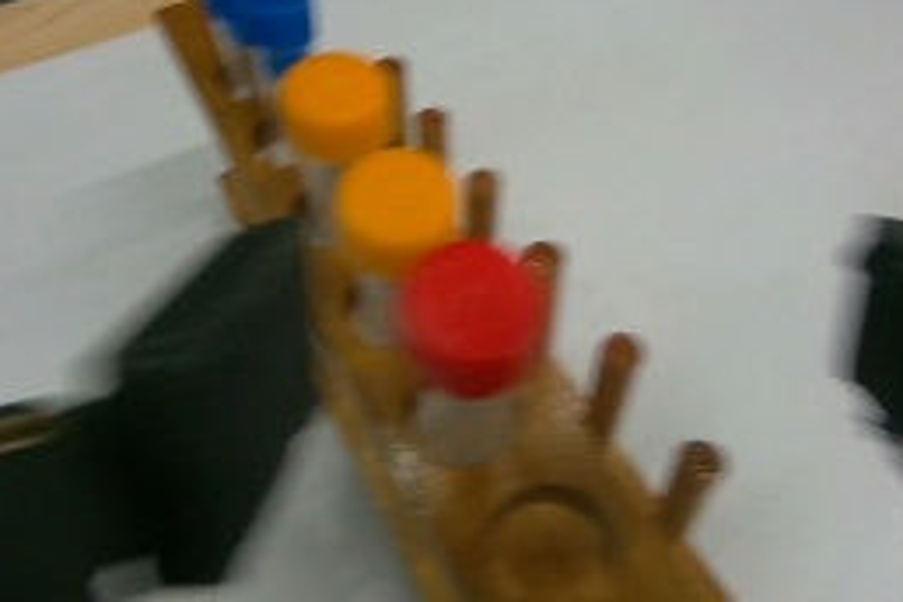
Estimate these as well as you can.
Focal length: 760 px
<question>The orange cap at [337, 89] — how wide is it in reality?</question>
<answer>Approximately 0.021 m</answer>
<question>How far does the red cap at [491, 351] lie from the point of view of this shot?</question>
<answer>Approximately 0.119 m</answer>
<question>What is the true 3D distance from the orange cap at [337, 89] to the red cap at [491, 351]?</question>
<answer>Approximately 0.062 m</answer>
